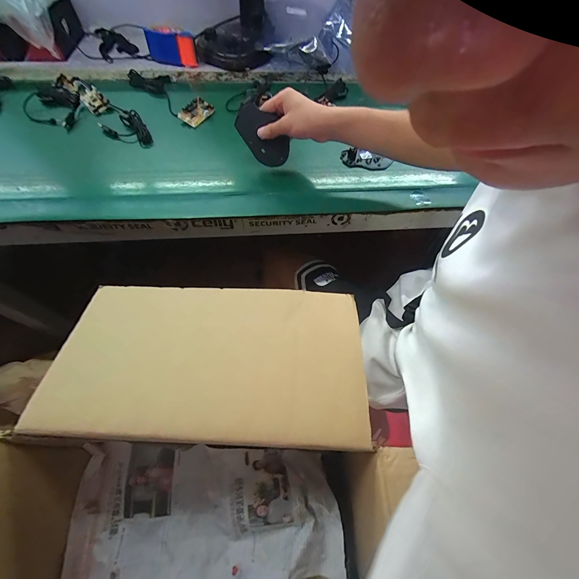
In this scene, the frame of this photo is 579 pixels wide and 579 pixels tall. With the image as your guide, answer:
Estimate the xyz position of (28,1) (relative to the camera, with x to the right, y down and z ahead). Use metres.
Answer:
(-0.553, -0.610, 0.574)

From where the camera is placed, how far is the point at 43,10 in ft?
2.067

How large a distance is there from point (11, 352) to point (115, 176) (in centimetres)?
78.3

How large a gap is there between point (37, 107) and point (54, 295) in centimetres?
52.0

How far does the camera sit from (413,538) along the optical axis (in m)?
0.160

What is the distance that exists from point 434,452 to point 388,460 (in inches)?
2.69

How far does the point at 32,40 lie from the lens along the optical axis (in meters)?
0.564

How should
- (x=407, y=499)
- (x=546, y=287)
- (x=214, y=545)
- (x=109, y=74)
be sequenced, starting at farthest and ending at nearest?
(x=109, y=74) → (x=214, y=545) → (x=407, y=499) → (x=546, y=287)

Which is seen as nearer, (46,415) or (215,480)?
(46,415)

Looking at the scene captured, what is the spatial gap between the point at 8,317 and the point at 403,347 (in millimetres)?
1037

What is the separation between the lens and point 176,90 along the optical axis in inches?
26.04

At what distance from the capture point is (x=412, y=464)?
0.234 meters

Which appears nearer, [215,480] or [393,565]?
[393,565]

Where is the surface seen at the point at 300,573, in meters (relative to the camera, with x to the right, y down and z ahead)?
(0.014, 0.351, 0.335)

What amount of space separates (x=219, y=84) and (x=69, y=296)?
801 millimetres

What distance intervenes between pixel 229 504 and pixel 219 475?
0.121 feet

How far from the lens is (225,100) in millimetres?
625

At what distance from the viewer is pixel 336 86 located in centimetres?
66.4

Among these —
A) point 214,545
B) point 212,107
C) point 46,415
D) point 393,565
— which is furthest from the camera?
point 212,107

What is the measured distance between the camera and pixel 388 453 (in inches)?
9.70

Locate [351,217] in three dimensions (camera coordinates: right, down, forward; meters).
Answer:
(0.111, -0.128, 0.485)

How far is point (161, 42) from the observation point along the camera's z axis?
73.9 cm

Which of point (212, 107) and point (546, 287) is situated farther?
point (212, 107)
